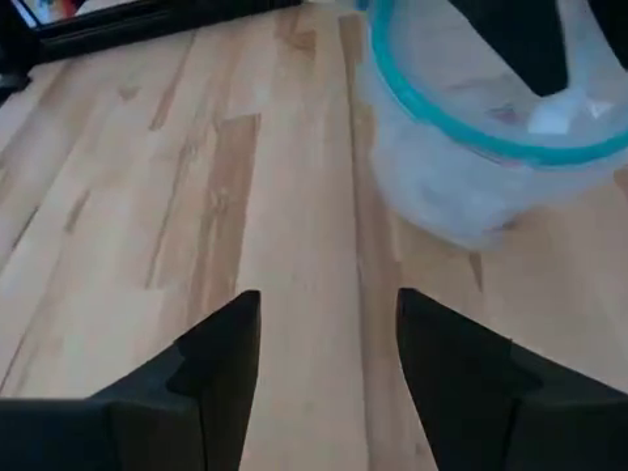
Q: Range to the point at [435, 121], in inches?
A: 6.1 in
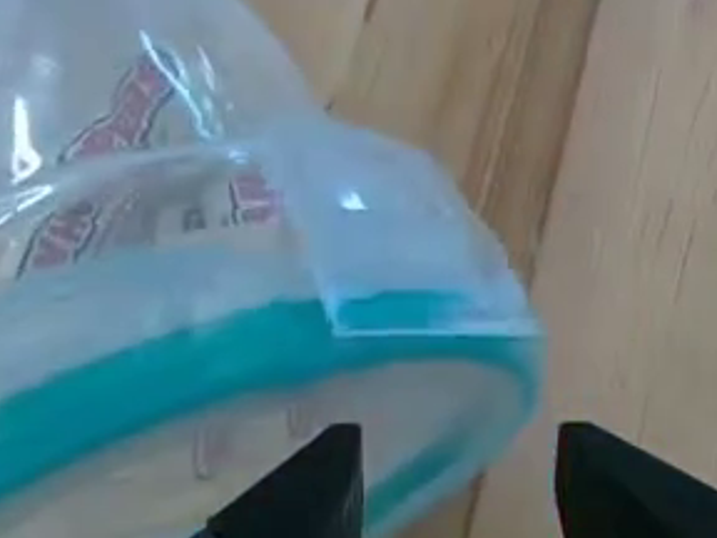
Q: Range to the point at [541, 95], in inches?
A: 8.2 in
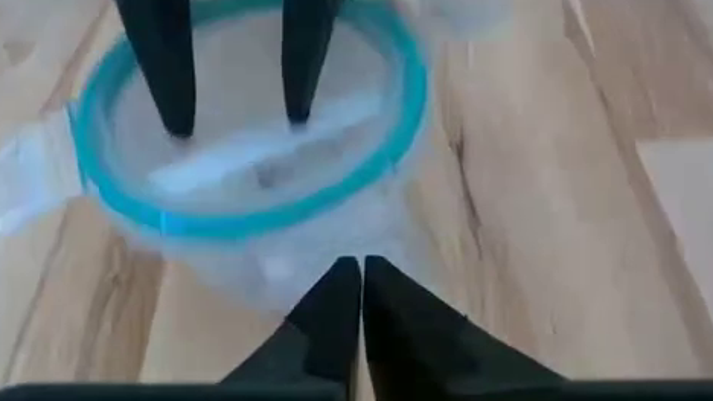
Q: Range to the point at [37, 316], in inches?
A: 8.0 in
